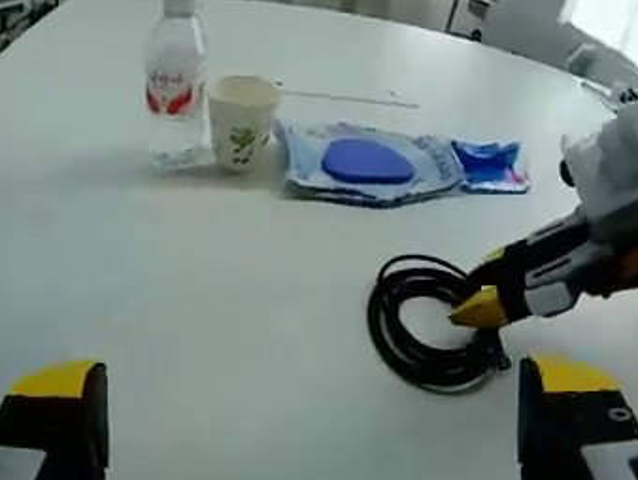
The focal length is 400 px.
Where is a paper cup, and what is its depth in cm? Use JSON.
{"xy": [242, 120], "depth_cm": 35.3}
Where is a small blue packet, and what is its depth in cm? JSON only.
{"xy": [487, 163], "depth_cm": 49.9}
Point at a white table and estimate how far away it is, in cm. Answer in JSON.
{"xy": [168, 308], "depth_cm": 26.0}
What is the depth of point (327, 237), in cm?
35.3
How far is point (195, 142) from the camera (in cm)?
37.5
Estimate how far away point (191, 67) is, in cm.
31.9
